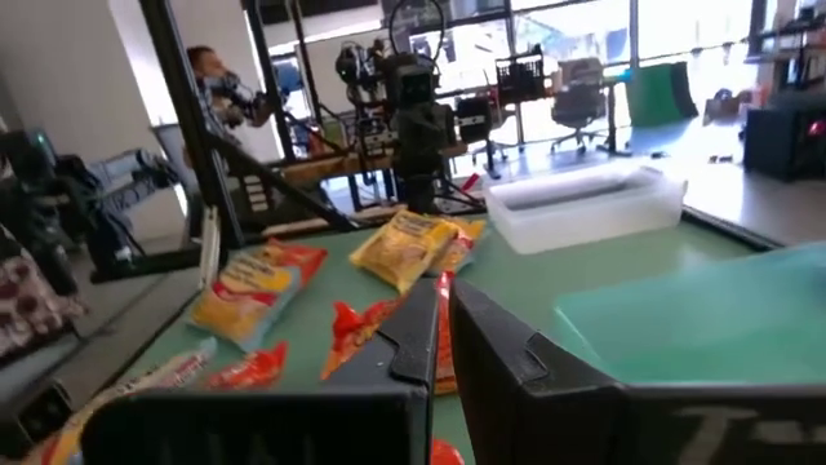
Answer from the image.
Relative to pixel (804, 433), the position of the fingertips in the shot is higher.
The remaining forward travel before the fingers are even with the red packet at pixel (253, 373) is 0.188 metres.
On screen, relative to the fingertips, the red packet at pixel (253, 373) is lower.
